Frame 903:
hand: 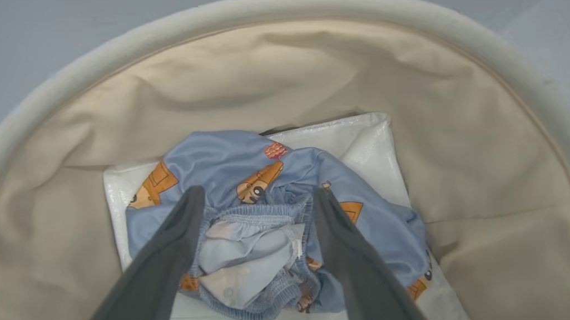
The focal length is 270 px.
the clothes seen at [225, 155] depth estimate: 218 millimetres
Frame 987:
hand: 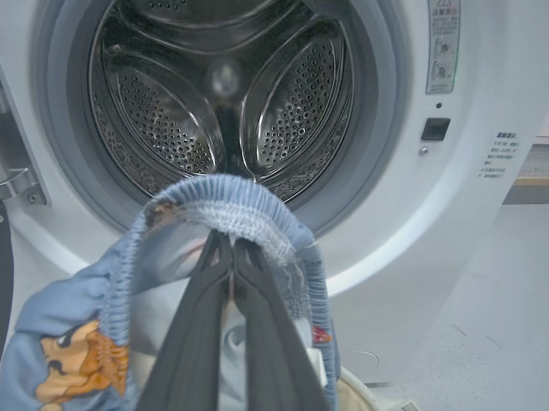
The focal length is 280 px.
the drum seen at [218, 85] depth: 559 millimetres
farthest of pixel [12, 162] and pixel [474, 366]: pixel [474, 366]
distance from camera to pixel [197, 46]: 504 millimetres
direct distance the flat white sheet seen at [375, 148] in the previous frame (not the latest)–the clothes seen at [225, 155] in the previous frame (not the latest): 133 millimetres
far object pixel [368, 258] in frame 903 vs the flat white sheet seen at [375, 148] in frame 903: the flat white sheet seen at [375, 148] in frame 903
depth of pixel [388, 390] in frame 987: 551 millimetres
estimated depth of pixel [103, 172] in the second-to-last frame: 202 millimetres
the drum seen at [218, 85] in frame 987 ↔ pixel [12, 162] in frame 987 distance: 403 millimetres
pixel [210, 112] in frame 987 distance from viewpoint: 591 millimetres
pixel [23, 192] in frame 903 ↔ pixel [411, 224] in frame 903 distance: 266 millimetres
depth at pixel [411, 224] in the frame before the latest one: 231 millimetres
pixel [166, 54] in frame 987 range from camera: 503 millimetres
